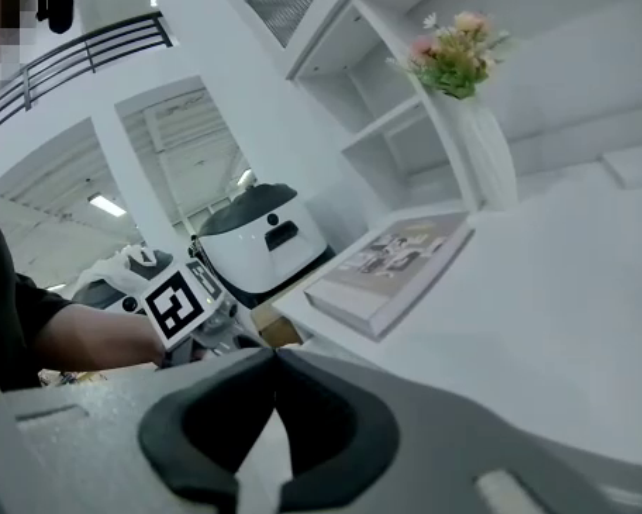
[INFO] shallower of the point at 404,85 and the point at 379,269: the point at 379,269
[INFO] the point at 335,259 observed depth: 0.57 metres
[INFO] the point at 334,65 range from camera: 0.51 metres
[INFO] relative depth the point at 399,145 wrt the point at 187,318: 0.50 metres
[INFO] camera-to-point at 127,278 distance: 0.55 metres
